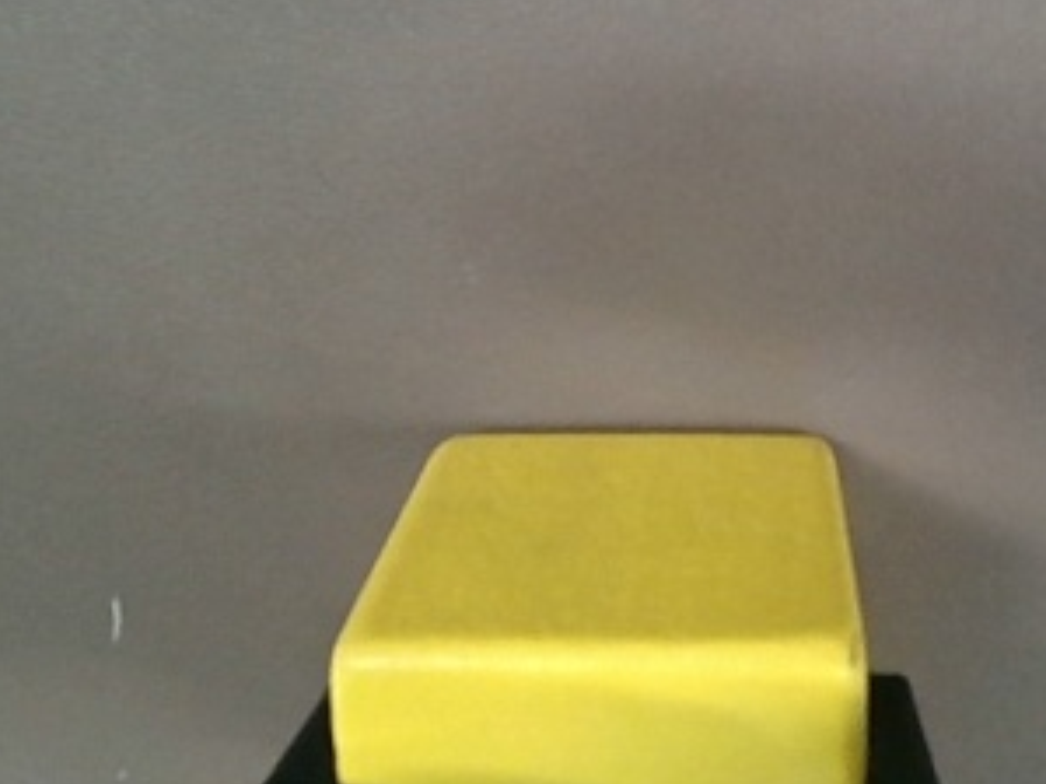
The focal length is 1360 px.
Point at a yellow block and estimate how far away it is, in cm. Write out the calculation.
Position in the image: (596, 673)
Edge pixels: (337, 752), (862, 752)
Apparent span = 862 - 337 = 525 px
Actual span ≈ 4.7 cm
Depth = focal length * actual span / apparent span = 1360 * 4.7 / 525 = 12.2 cm
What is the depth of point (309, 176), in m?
0.162
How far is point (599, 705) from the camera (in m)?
0.118
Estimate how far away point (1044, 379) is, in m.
0.162
